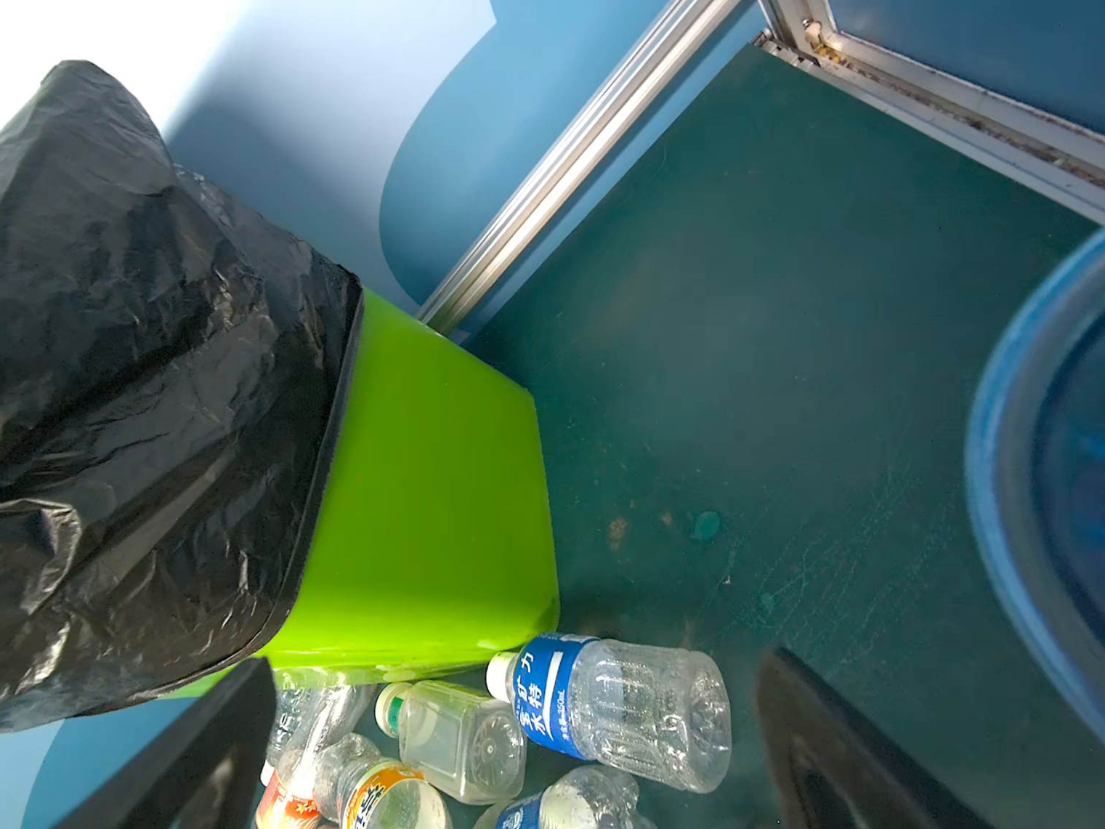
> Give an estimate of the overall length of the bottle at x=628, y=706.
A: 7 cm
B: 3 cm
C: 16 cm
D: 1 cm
C
